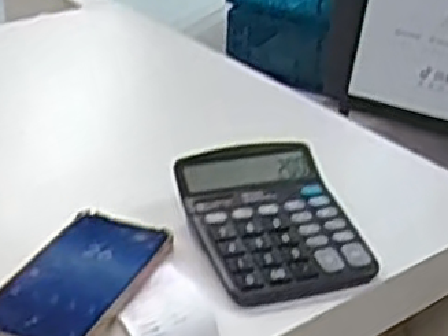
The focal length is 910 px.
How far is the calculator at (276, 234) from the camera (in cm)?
67.4
